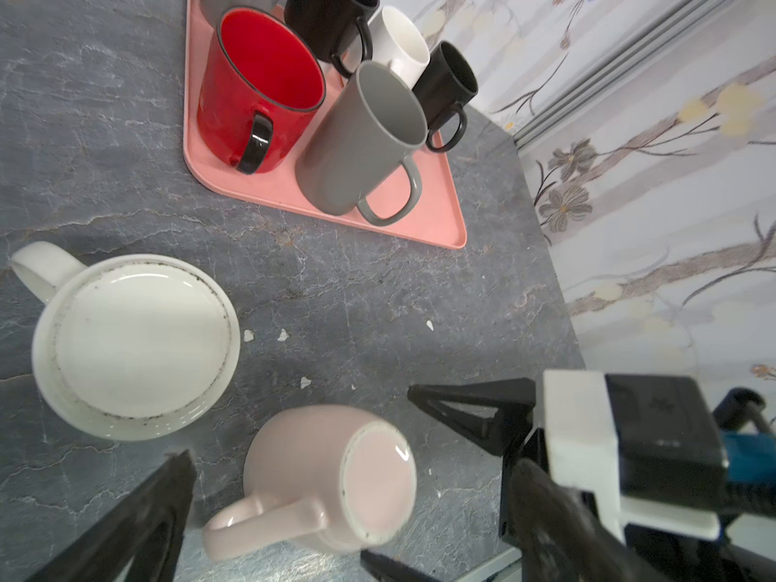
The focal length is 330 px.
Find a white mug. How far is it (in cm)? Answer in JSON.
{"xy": [135, 348], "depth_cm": 14.5}
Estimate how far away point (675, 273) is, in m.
0.596
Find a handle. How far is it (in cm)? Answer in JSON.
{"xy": [45, 265], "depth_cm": 14.9}
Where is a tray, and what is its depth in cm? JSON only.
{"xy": [433, 225], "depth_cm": 46.0}
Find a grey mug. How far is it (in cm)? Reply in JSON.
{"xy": [371, 132], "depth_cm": 25.9}
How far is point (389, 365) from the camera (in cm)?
33.5
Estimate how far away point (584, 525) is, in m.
0.068
